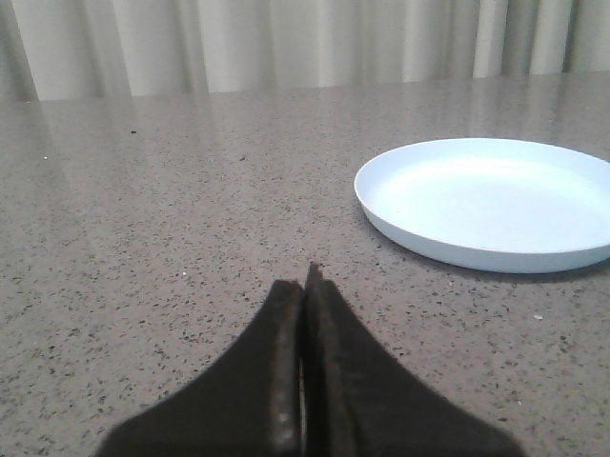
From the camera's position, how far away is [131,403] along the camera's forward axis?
0.194m

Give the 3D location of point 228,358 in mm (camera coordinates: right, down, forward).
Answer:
(-13, 26, 80)

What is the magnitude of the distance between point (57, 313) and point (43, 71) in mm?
621

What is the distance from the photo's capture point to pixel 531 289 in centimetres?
24.4

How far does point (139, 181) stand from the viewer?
418mm

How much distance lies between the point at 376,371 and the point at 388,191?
0.289m

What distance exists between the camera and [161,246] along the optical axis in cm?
30.9

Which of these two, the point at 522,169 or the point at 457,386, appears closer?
the point at 457,386

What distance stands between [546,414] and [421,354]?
0.169ft

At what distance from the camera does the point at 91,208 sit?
0.369m

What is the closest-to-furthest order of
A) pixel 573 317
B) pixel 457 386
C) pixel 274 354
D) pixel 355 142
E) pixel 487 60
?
pixel 274 354 → pixel 457 386 → pixel 573 317 → pixel 355 142 → pixel 487 60

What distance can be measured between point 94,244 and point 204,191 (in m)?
0.098

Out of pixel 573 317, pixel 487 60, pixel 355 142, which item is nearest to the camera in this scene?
pixel 573 317

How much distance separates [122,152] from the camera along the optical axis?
1.622ft

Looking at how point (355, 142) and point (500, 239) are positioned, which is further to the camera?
point (355, 142)

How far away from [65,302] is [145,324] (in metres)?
0.056

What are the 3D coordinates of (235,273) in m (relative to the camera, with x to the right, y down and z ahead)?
(-0.041, 0.039, 0.274)

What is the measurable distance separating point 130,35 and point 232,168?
0.404 metres

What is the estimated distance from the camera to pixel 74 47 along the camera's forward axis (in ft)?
2.397

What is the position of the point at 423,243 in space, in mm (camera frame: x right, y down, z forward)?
(67, 20, 265)

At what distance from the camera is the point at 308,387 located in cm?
9.9

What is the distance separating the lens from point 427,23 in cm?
69.4

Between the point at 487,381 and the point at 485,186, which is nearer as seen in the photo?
the point at 487,381
